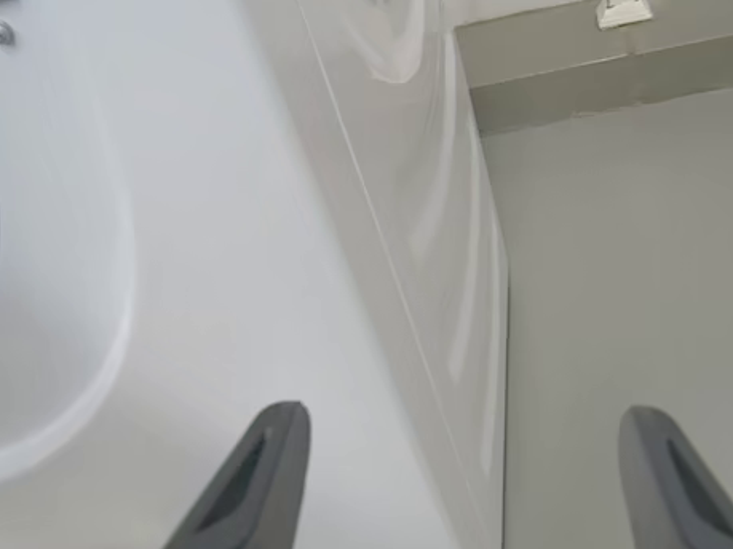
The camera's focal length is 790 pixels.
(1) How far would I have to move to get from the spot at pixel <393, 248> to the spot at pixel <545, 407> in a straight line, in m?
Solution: 0.302 meters.
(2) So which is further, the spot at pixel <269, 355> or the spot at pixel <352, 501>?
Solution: The spot at pixel <352, 501>.
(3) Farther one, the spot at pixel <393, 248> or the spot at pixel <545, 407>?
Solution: The spot at pixel <545, 407>.
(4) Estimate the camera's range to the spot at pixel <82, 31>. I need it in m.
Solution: 0.266 meters.
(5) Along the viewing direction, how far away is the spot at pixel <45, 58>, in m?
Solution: 0.293 meters.
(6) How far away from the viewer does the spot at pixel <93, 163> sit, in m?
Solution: 0.310 meters.
